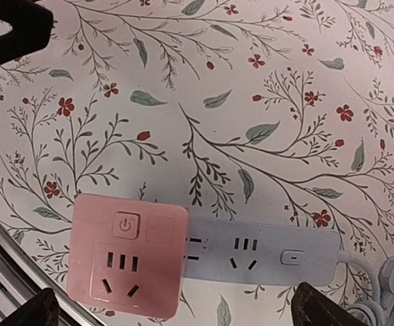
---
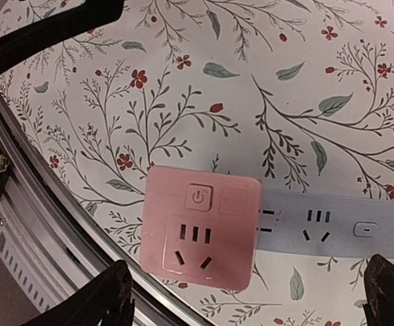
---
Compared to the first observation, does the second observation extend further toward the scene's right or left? left
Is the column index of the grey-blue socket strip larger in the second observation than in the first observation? yes
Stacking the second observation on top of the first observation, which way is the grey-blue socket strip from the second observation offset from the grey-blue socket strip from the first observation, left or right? right
